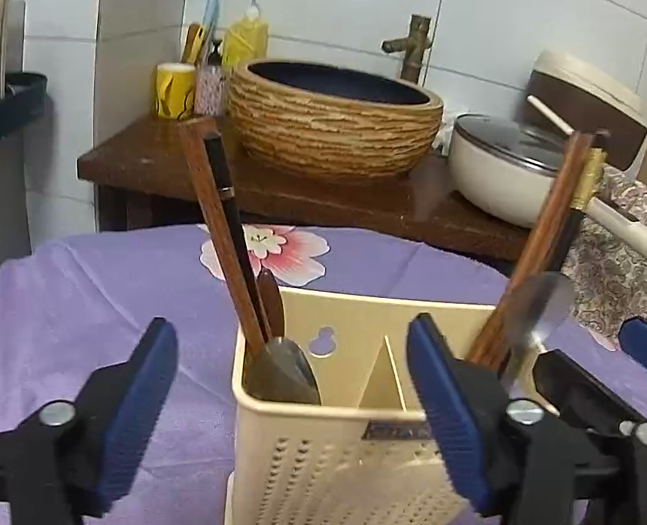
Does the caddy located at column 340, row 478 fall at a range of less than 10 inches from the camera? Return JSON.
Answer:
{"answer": true}
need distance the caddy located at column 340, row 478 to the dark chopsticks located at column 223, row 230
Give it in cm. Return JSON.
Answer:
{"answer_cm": 11.7}
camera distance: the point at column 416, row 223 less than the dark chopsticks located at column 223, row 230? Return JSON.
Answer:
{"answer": false}
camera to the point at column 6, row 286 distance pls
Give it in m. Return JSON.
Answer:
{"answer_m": 0.353}
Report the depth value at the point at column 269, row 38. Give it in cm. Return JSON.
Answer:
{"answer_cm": 97.8}
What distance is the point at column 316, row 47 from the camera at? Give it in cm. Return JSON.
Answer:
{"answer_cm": 98.5}
